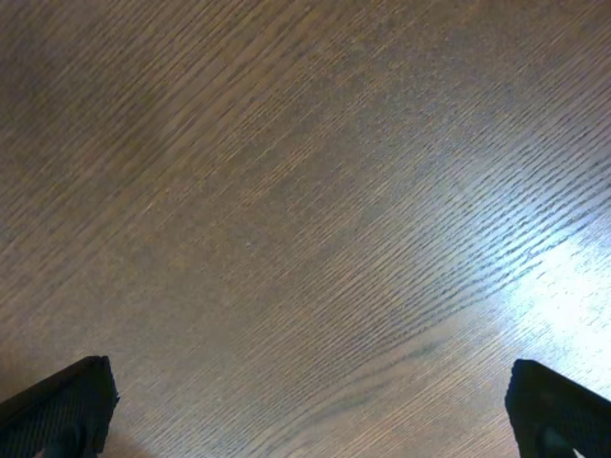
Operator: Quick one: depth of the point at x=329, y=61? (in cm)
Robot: 20 centimeters.
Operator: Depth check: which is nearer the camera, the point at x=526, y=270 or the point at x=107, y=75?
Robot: The point at x=107, y=75.
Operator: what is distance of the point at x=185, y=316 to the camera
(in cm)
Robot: 23 centimeters.
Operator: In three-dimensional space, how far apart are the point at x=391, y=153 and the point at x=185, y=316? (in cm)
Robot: 14 centimeters.
